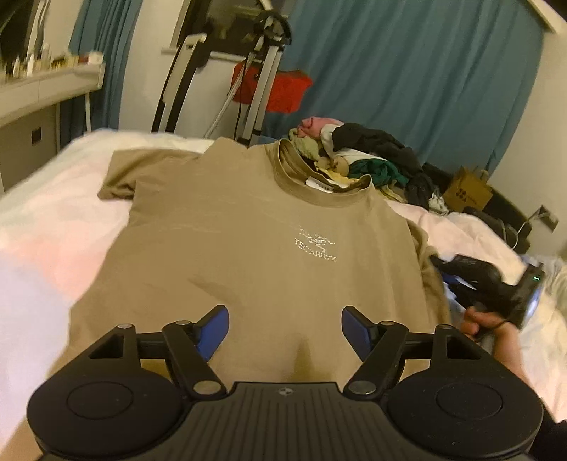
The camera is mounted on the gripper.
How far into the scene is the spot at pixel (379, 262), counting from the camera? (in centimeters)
35.3 cm.
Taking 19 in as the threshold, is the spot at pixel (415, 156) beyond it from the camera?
Yes.
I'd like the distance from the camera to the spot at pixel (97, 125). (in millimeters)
1266 mm.
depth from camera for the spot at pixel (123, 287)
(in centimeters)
20.4 cm.
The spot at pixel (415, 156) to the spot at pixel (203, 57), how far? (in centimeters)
130.2 cm.
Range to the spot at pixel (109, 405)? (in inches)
1.7 in.
